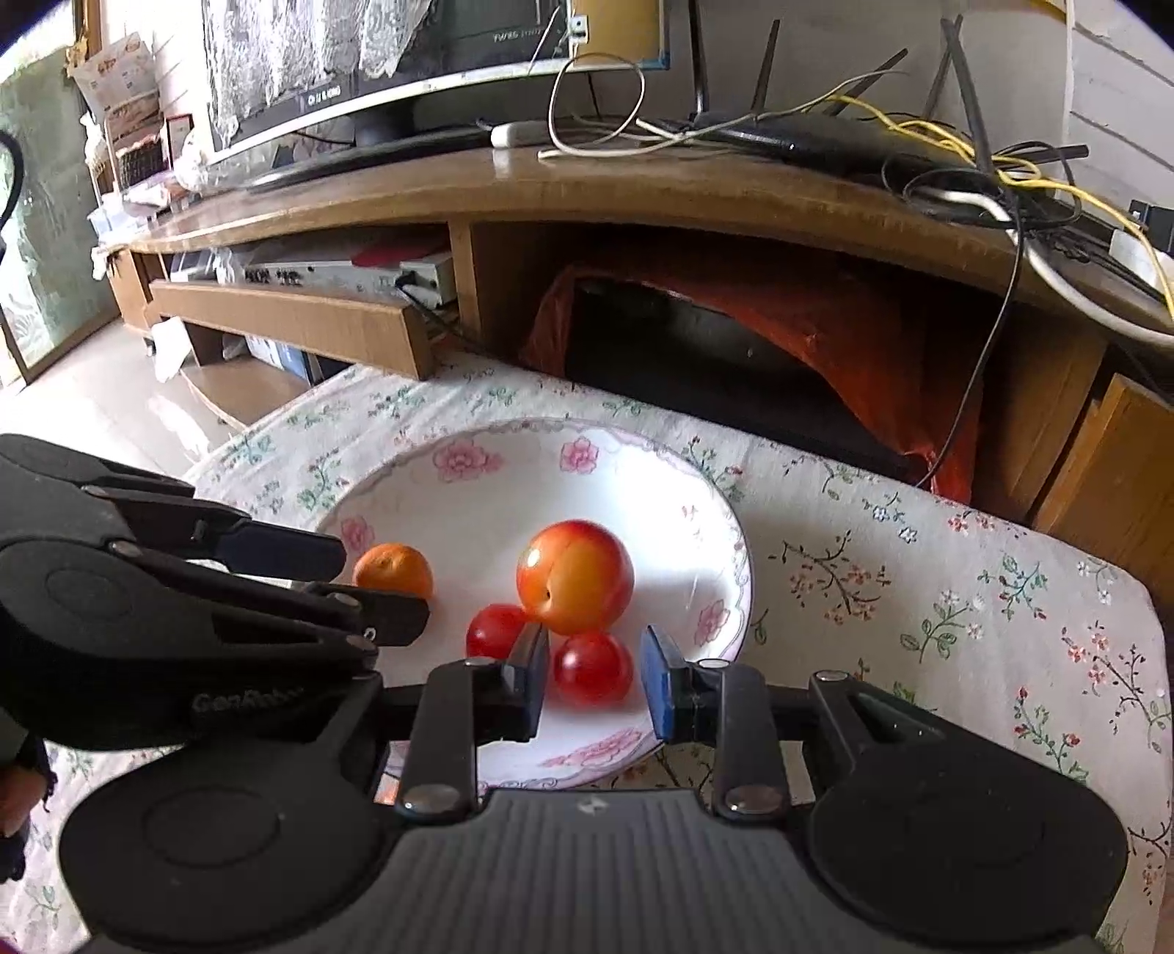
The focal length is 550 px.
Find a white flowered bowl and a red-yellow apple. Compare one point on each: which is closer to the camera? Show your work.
White flowered bowl: pixel (478, 507), depth ~ 26.1 cm
Red-yellow apple: pixel (574, 577), depth ~ 19.1 cm
Comparison: 19.1 < 26.1
Closer: red-yellow apple
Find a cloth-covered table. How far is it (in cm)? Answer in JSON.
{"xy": [918, 588], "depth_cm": 21.8}
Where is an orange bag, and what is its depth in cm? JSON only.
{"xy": [844, 331], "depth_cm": 32.0}
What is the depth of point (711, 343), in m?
0.38
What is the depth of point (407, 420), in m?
0.34
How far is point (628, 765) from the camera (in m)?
0.15
